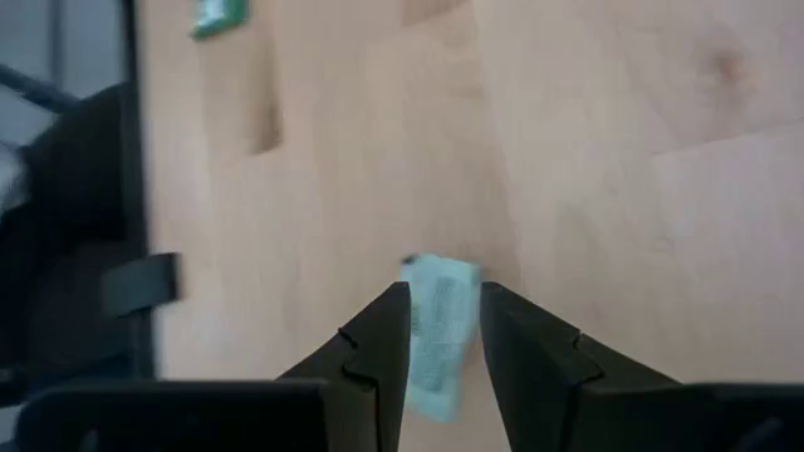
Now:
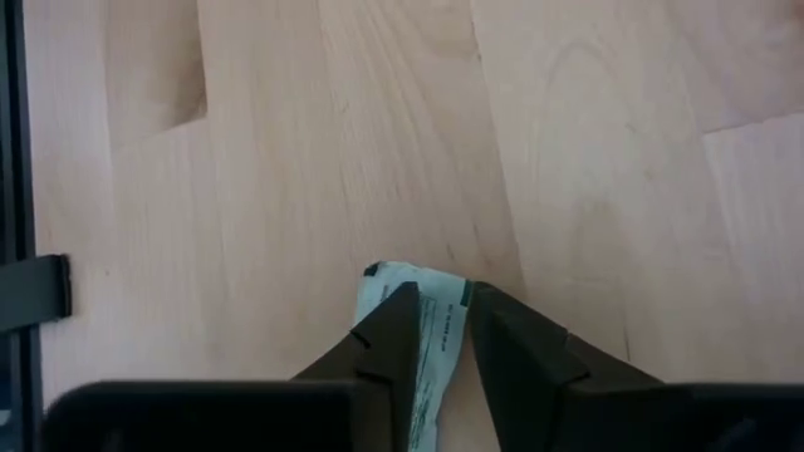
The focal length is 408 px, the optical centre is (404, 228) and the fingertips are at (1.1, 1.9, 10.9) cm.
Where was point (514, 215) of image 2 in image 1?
[512, 217]
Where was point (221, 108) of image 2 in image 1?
[294, 140]
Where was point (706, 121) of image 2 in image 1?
[654, 146]
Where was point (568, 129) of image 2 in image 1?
[552, 153]
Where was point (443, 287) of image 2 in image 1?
[460, 272]
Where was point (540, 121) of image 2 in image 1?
[532, 146]
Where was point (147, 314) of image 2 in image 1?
[236, 297]
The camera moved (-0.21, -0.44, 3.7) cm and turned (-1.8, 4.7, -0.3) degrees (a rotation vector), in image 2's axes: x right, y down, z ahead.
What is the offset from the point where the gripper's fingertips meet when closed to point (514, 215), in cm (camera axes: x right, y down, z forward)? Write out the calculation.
In image 1: (512, 217)
Lens distortion: small
With the camera's turn undone = (512, 217) rotated by (1.8, -4.7, 0.3) degrees = (477, 205)
Disparity in x = 477 - 514 = -37 px
Pixels from centre = 477 - 404 = 73 px
Depth = (focal length · move right - pixels from centre · move ahead) / disparity = (408 · (-0.21) - 73 · 3.7) / (-37) = (-85.68 - 270.1) / (-37) = -355.78 / (-37) = 9.6 cm
Right of the camera = (x - centre x) · depth / focal length = (514 - 404) · 9.6 / 408 = 2.6 cm
Down from the camera = (y - centre y) · depth / focal length = (215 - 228) · 9.6 / 408 = -0.3 cm
From the fingertips = (right, down, depth) - fingertips = (2.6, -0.3, 9.6) - (1.1, 1.9, 10.9) = (1.5, -2.2, -1.3) cm
Would closing now pinch that exact spot? no
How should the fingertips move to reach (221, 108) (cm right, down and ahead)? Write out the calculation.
In image 1: (294, 140)
Lens distortion: small
With the camera's turn undone = (294, 140) rotated by (1.8, -4.7, 0.3) degrees = (257, 123)
Disparity in x = 257 - 221 = 36 px
Pixels from centre = 257 - 404 = -147 px
Depth = (focal length · move right - pixels from centre · move ahead) / disparity = (408 · (-0.21) - (-147) · 3.7) / 36 = (-85.68 - (-543.9)) / 36 = 458.22 / 36 = 12.7 cm
Right of the camera = (x - centre x) · depth / focal length = (221 - 404) · 12.7 / 408 = -5.7 cm
Down from the camera = (y - centre y) · depth / focal length = (108 - 228) · 12.7 / 408 = -3.7 cm
From the fingertips = (right, down, depth) - fingertips = (-5.7, -3.7, 12.7) - (1.1, 1.9, 10.9) = (-6.8, -5.6, 1.8) cm
Would closing now pinch that exact spot? no
